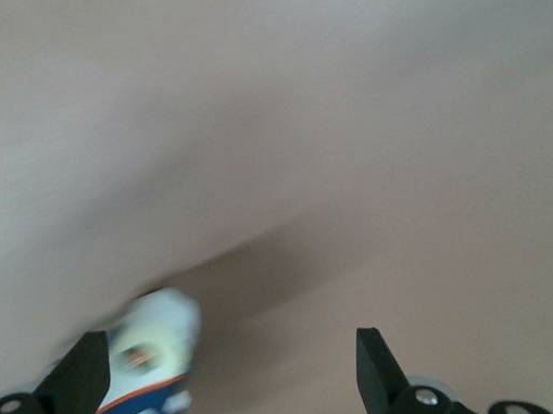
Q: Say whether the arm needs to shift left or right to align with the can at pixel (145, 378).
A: Left
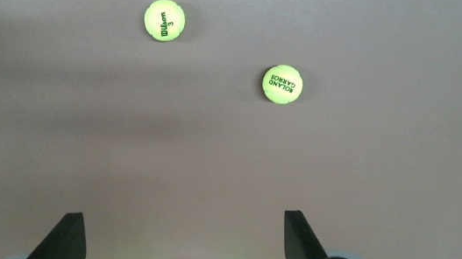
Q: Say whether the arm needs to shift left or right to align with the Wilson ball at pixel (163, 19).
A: Left
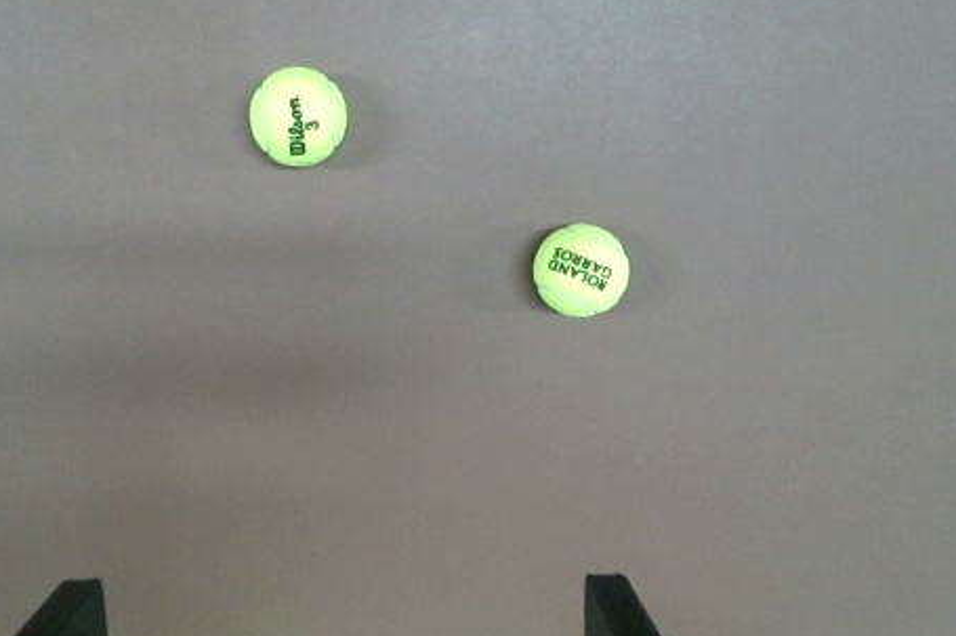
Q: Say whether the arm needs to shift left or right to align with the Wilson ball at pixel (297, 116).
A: Left
